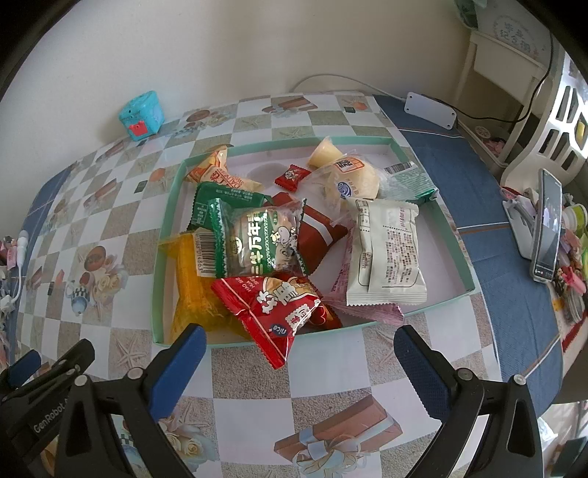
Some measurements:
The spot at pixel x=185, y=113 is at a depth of 15 in.
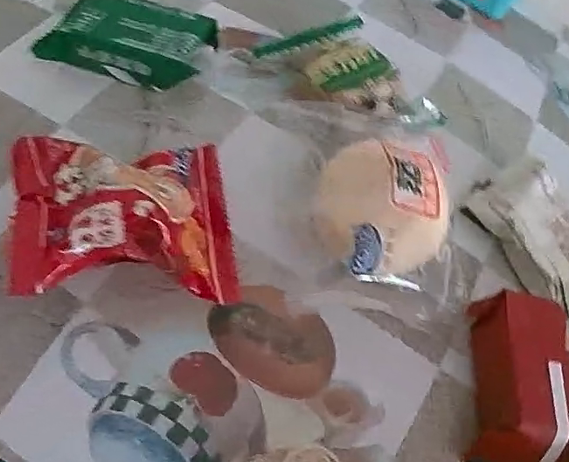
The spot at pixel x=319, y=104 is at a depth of 10 in.
